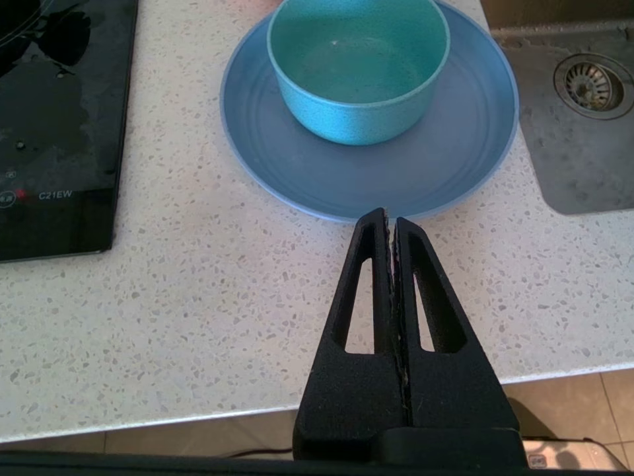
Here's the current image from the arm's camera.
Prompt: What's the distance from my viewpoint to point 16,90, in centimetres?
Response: Roughly 33.8 centimetres.

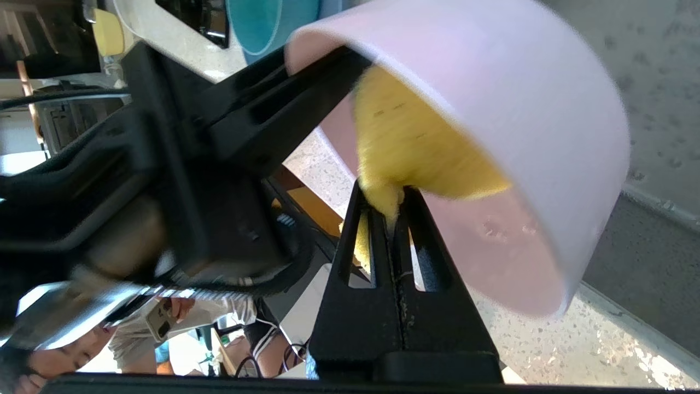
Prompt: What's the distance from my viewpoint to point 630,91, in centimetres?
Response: Roughly 37.5 centimetres.

